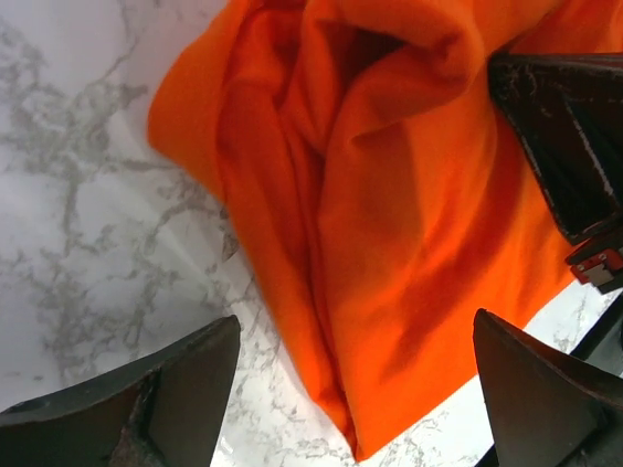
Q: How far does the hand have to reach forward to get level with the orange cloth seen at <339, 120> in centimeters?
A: approx. 1.5 cm
